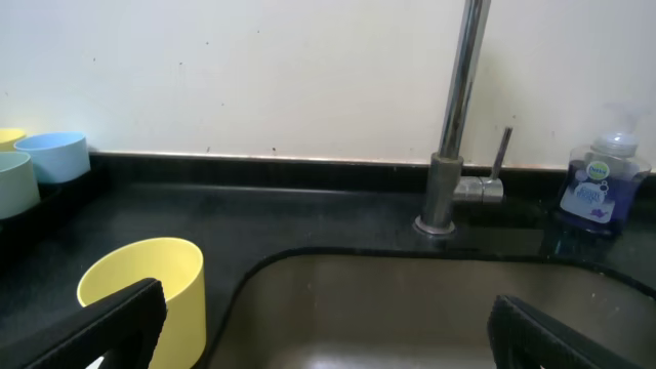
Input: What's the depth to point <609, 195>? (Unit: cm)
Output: 41.9
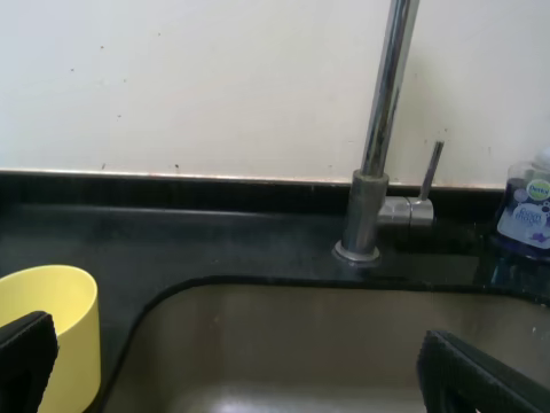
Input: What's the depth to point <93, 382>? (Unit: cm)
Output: 23.8
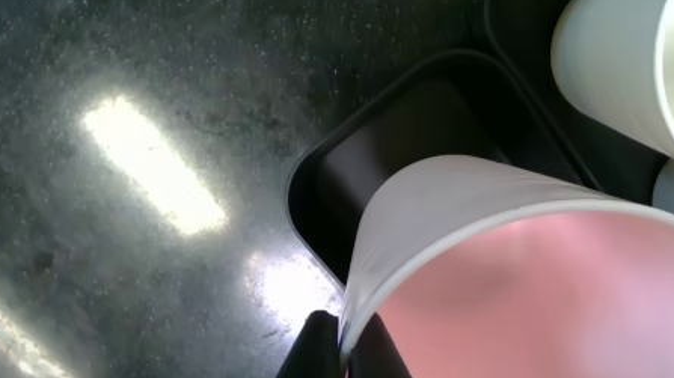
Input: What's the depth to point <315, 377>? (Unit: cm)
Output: 7.3
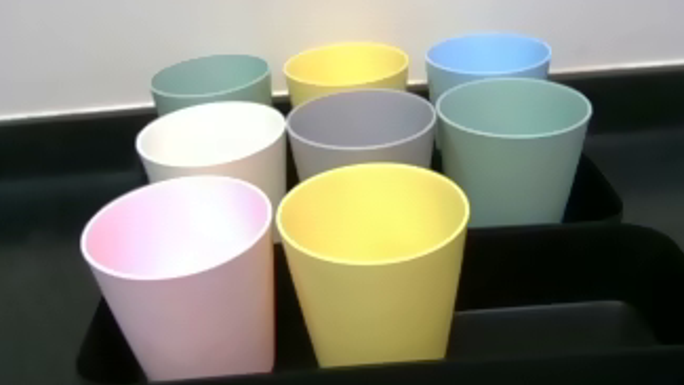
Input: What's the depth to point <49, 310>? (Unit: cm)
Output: 37.4
